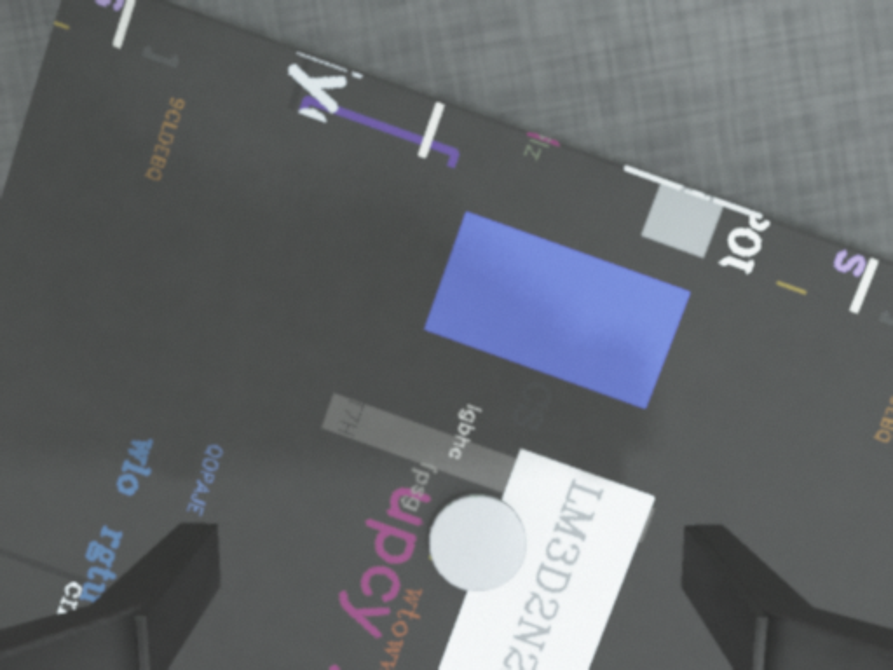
Would lining up on pixel (82,98) mean heading right? Reply YES or NO.
NO
right shift needed to reach pixel (543,309)? Reply YES or NO.
YES
What forward distance along the tool axis separates the fingertips from the book located at (409,365)? Use inches.
roughly 1.2 inches
if the hand moves 0.47 inches straight ahead, does it still fall short of the coin located at (478,543)
Reply YES or NO.
YES
Pixel (82,98) — how far ahead of the fingertips along the approach axis? Use inches.
roughly 1.4 inches
How far in the gripper's pointing direction does pixel (4,574) lie beyond the fingertips? Use inches.
roughly 1.1 inches
